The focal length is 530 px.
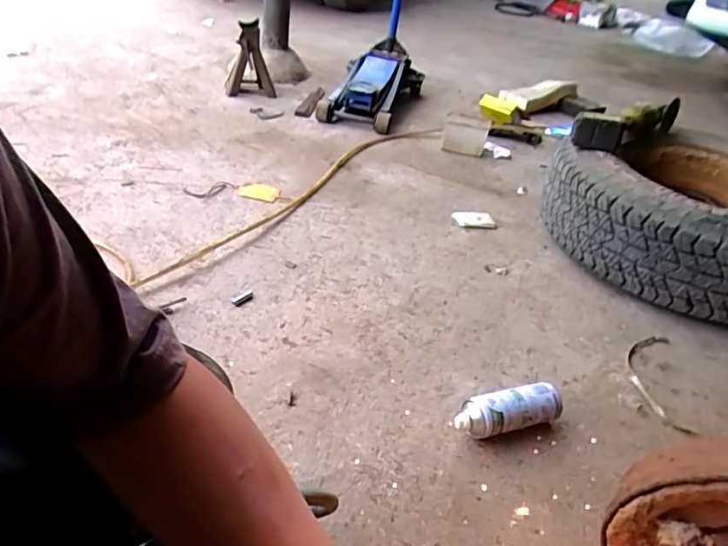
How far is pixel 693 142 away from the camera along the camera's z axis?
136.5 cm

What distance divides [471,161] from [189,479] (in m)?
1.515

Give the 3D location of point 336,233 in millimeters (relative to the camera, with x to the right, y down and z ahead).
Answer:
(-70, -98, 1309)

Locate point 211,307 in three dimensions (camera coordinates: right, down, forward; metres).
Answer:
(-0.304, 0.068, 1.038)

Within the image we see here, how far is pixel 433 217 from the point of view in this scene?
55.57 inches

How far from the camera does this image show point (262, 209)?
1355mm

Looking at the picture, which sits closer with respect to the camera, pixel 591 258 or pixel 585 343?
pixel 585 343

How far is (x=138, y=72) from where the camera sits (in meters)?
1.937

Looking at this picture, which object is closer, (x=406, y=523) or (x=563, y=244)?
(x=406, y=523)

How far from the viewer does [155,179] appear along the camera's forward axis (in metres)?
1.372

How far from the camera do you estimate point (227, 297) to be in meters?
1.054

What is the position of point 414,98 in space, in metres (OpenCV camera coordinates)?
(0.201, -0.693, 2.113)

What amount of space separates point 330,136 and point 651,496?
1.438 m

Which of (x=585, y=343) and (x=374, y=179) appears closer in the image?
(x=585, y=343)

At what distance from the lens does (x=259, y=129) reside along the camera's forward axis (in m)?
1.708

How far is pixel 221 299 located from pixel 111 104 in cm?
104.3

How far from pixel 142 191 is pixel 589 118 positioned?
3.534ft

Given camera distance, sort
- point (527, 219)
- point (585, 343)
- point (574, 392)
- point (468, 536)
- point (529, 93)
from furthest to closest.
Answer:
point (529, 93)
point (527, 219)
point (585, 343)
point (574, 392)
point (468, 536)

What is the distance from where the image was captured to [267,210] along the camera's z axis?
4.454 feet

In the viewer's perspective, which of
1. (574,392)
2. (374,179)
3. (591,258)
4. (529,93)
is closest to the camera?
(574,392)

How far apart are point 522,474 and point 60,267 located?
2.487 ft

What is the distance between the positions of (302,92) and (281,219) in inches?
35.97

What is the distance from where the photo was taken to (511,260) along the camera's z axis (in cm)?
128.3
